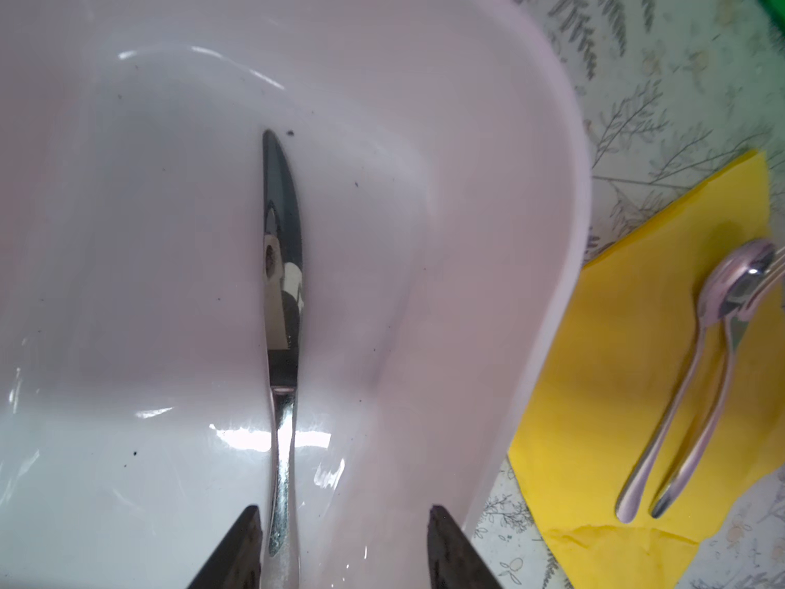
### Suppose the spoon at (729, 285) gets carried past the silver knife at (283, 300) to its far side. Would it go right or left across the image?
Left.

### If the image were rotated 180 degrees in its own plane, which side of the silver knife at (283, 300) would the spoon at (729, 285) be on, right or left?
Left.

### With y pointing up, when moving the mouse from the spoon at (729, 285) to the fork at (710, 425), is the vertical offset positive or negative?
Negative.

